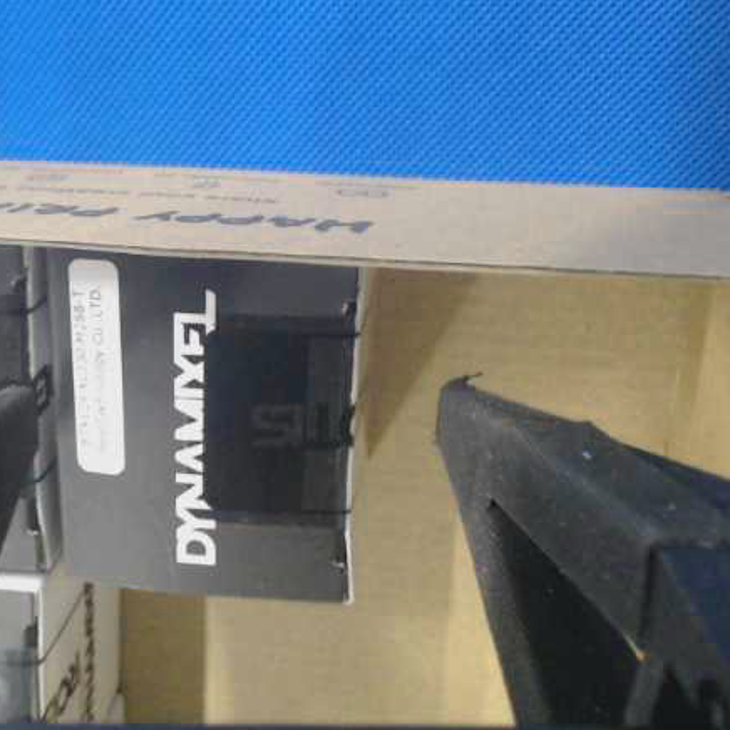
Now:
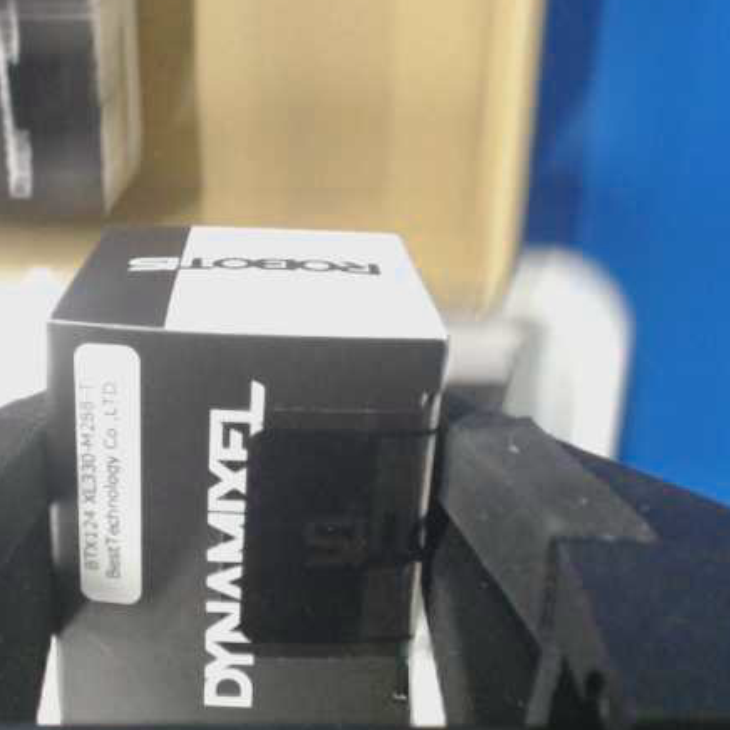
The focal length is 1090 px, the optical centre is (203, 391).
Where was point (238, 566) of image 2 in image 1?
moved
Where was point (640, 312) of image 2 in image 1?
out of view
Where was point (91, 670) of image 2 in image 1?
moved
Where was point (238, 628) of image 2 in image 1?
moved
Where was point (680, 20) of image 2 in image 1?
out of view
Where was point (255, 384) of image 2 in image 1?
moved
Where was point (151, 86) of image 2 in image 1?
out of view
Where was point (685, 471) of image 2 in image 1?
out of view
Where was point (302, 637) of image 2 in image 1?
moved
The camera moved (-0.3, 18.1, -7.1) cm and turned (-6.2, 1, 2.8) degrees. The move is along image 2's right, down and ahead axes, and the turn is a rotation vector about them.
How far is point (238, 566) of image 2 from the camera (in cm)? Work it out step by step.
Same point in image 1: it moved, so can't triangulate
Depth ≈ 13.3 cm
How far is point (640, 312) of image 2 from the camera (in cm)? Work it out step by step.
Same point in image 1: out of view, so can't triangulate
Depth ≈ 35.3 cm
